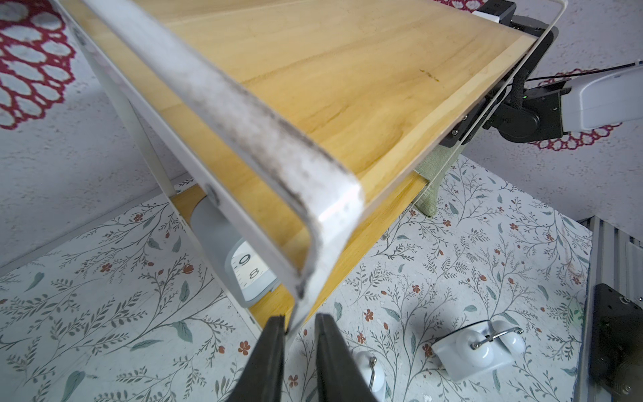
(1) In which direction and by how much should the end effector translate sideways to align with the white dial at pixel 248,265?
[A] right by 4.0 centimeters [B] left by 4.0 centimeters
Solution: [B]
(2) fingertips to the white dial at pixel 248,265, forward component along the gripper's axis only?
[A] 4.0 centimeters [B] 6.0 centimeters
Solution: [B]
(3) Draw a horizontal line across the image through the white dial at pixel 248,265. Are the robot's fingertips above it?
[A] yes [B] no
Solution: [B]
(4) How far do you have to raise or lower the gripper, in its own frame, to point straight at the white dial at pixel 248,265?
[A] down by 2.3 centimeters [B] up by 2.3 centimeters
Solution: [A]
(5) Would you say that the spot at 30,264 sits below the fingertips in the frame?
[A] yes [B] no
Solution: [B]
